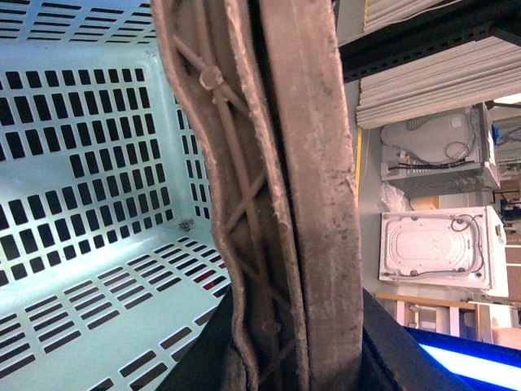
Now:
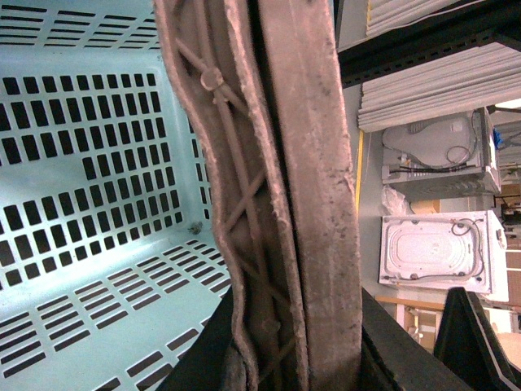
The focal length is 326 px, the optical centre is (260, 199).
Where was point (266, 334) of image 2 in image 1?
moved
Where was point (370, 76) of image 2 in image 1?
[368, 72]
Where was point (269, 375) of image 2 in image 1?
moved
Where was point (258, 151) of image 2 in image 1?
moved
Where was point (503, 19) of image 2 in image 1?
[500, 12]
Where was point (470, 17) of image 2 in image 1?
[467, 11]
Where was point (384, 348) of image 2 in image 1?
on the gripper
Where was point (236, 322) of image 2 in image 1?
on the gripper
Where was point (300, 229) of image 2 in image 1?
moved
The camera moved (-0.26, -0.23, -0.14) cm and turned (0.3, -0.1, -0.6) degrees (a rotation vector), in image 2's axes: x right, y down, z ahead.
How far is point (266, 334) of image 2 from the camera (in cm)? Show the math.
Match in image 1: it moved, so can't triangulate
Estimated depth: about 7.3 cm
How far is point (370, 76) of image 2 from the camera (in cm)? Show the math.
Match in image 1: (368, 72)
Lens distortion: small
Without the rotation = (368, 72) rotated by (-0.3, 0.1, 0.6) degrees = (370, 75)
Shift in y = 75 - 76 = -1 px, too small to triangulate
Estimated depth: about 77.3 cm
